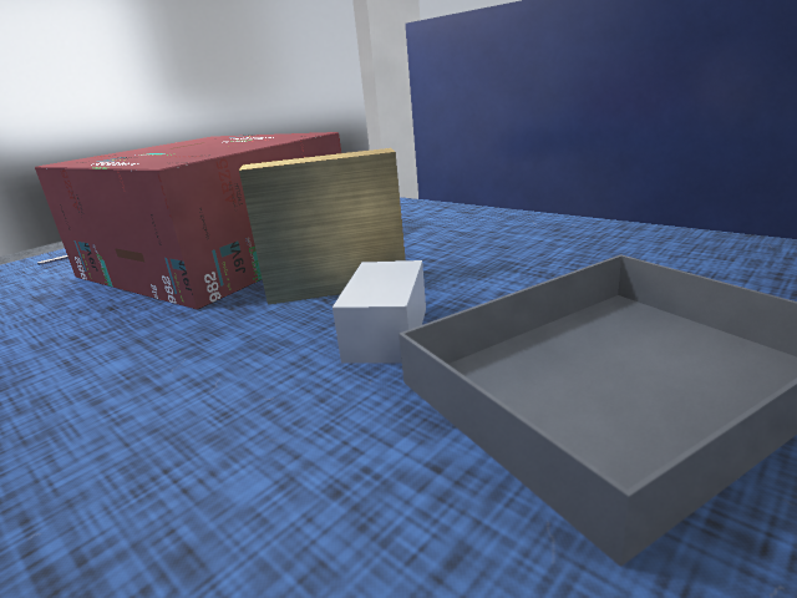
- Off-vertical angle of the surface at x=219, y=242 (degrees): 0
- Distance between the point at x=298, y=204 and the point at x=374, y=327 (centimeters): 11.5
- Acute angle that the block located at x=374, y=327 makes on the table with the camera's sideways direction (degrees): 81
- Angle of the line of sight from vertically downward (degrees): 67
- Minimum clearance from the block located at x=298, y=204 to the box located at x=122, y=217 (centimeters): 2.6
